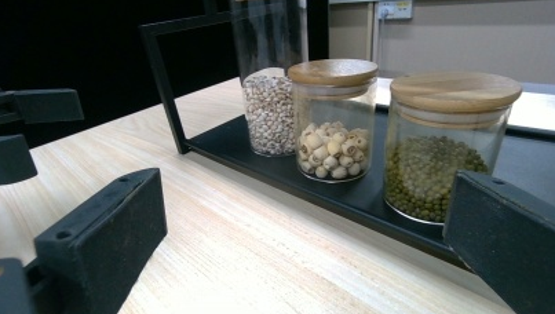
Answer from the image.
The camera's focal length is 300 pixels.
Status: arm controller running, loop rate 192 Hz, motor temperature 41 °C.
- What depth would a depth sensor at the camera report for the surface at (245, 103)? (Unit: centimeters)
- Depth: 32.6 cm.
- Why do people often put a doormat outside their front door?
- It lets people wipe dirt and moisture off their shoes before they come inside.
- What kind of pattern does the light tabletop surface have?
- A pale wood grain
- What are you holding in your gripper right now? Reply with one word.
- Nothing
- How far from the surface at (260, 306) is the tall jar seen at (269, 97)? (Unit: centimeters)
- Roughly 19.6 cm.
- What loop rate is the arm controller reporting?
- The arm controller is reporting a loop rate of 192 Hz.
- Say the depth of the surface at (91, 307). (Unit: centimeters)
- Roughly 6.1 cm from the viewpoint.
- For this image, determine the depth of the tall jar seen at (269, 97). (Unit: centimeters)
- Approximately 30.8 cm.
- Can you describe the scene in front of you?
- Three clear jars of dry foods stand on a black rack on a pale wooden table. One holds small green beans, one holds larger cream-coloured pieces, and a taller one holds small pale grains or beans. Dark gripper fingers show at the edges of the view, with a dark area and a beige wall behind the table.
